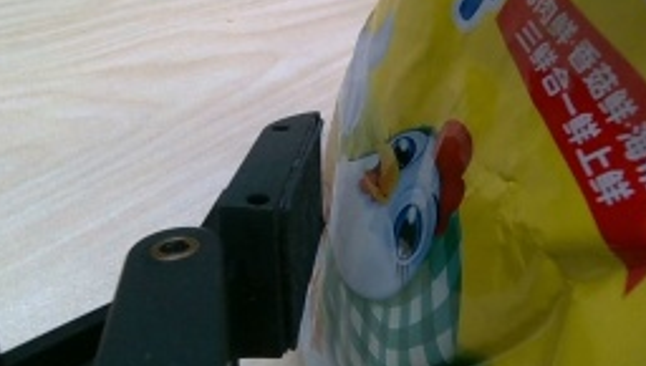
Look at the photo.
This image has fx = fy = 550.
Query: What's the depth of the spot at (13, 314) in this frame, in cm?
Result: 15.3 cm.
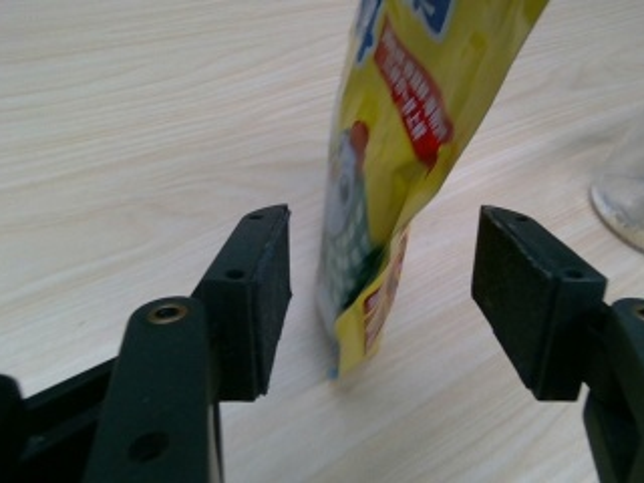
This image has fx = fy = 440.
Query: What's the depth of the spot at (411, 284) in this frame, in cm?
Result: 20.6 cm.
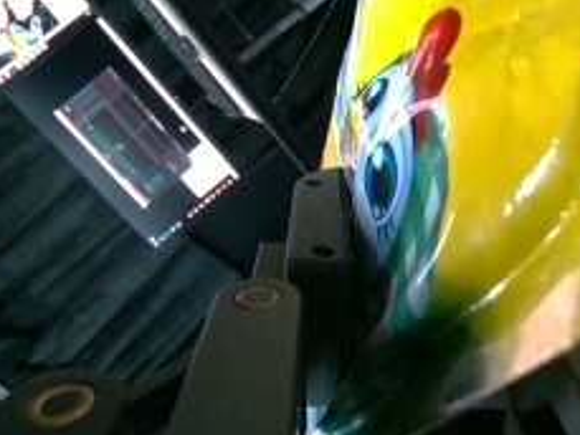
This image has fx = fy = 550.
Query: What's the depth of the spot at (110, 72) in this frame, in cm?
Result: 166.5 cm.
